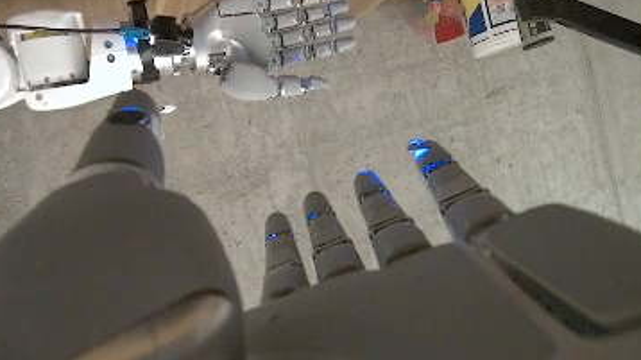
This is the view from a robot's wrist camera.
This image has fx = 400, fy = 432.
Q: What's the camera depth reading for the spot at (56, 31)?
A: 34.5 centimeters
Q: How far into the scene is the spot at (623, 52), counting from the camera?
A: 165.9 centimeters
Q: Depth of the spot at (310, 185) from the viewer?
A: 102.2 centimeters
